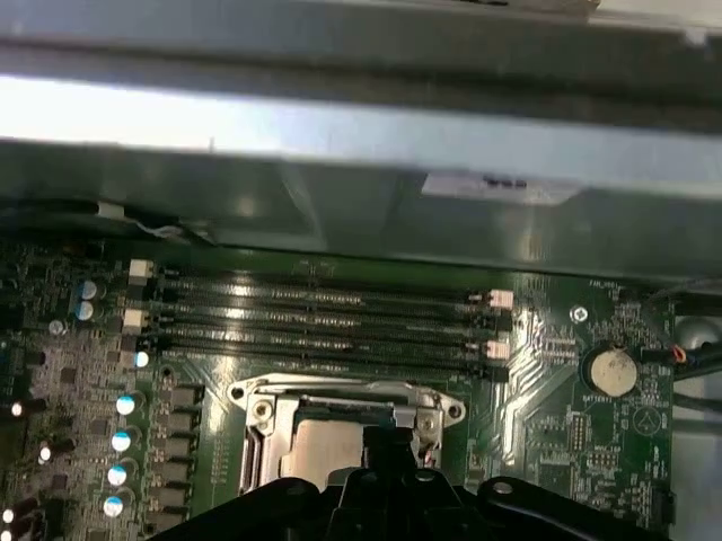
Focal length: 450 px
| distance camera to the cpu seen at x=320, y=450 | 18 centimetres |
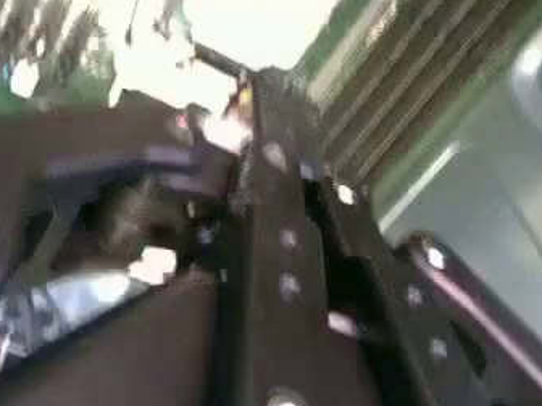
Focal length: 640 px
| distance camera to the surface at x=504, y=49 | 21 centimetres |
